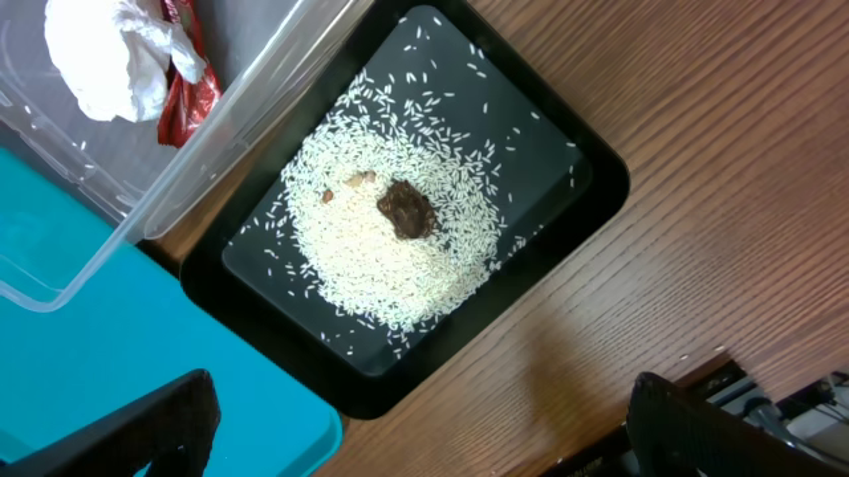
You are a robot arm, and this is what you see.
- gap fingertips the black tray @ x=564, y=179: 238 mm
